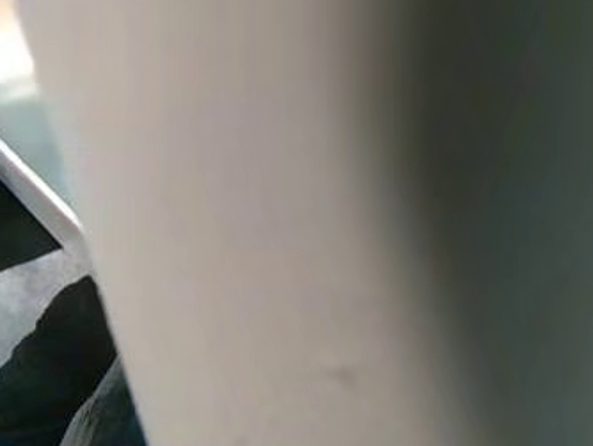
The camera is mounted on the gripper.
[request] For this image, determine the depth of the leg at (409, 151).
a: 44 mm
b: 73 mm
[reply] a: 44 mm
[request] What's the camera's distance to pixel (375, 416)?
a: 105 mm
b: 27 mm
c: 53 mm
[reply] c: 53 mm
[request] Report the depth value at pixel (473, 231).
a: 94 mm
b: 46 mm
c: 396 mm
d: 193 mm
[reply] b: 46 mm
